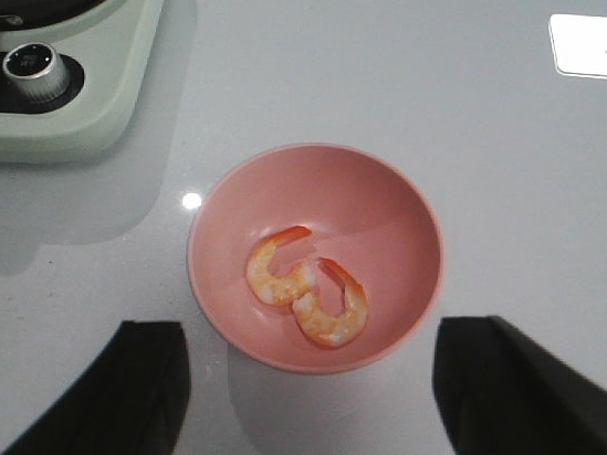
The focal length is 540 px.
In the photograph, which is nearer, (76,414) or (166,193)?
(76,414)

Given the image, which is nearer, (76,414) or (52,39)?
(76,414)

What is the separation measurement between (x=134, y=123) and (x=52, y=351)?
0.172m

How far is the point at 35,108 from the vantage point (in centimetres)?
32.9

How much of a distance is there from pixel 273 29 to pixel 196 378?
0.290 m

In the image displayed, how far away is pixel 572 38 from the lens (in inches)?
17.55

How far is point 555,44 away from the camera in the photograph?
1.452ft

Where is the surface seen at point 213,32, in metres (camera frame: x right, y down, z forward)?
(-0.074, -0.162, 0.450)

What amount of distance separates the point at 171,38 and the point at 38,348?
10.35 inches

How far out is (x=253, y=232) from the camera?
335 millimetres

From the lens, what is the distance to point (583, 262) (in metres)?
0.348

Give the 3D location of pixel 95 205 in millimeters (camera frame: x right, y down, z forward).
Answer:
(-141, -15, 369)

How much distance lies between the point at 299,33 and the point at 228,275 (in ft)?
0.770

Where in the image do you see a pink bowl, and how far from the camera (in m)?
[391,213], 0.322 m

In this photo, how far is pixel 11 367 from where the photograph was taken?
0.316 meters

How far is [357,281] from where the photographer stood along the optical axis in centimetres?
33.2

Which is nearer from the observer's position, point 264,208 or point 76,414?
point 76,414

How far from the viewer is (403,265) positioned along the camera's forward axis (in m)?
0.314
